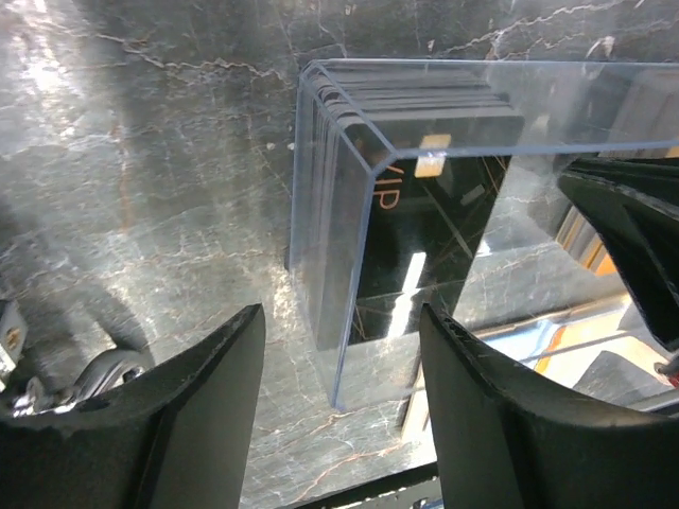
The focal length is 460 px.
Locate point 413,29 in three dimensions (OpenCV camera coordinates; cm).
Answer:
(2.3, -7.0, 14.2)

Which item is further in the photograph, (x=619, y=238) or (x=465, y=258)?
(x=619, y=238)

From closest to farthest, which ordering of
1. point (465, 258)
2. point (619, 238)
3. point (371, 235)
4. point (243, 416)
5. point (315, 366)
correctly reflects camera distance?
point (243, 416)
point (371, 235)
point (465, 258)
point (619, 238)
point (315, 366)

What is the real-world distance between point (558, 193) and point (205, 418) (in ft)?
0.629

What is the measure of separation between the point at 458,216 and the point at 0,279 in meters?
0.149

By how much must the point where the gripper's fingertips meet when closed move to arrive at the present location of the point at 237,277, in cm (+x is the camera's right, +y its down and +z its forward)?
(-4.1, -1.0, 3.4)

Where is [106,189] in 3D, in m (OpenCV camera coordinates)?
(-0.072, -0.020, 0.143)

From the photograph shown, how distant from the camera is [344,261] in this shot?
0.125 meters

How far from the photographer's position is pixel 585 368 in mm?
353

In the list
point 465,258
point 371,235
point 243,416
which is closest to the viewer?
point 243,416

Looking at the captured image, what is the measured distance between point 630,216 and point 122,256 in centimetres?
18.1

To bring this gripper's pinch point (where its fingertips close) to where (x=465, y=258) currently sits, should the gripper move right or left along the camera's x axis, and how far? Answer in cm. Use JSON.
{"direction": "right", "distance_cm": 4.2}

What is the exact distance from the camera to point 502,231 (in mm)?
217

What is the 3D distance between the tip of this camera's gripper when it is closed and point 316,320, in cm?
2.1

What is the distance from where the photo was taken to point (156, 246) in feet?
0.531

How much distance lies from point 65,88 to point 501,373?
0.420 ft

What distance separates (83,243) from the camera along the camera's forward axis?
152 millimetres

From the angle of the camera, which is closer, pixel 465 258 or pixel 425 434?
pixel 465 258

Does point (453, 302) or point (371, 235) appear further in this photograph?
point (453, 302)

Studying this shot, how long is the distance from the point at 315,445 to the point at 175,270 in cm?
17.7

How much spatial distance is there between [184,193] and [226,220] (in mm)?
18

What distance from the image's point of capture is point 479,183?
0.136 meters

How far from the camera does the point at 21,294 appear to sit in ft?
0.513

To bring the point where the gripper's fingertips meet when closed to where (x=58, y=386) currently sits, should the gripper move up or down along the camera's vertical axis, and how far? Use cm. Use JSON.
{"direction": "down", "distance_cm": 3.5}

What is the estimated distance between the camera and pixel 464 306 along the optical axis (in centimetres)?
24.9

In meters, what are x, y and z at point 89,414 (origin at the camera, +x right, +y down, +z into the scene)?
(-0.034, 0.022, 0.063)

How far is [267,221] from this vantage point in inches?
6.72
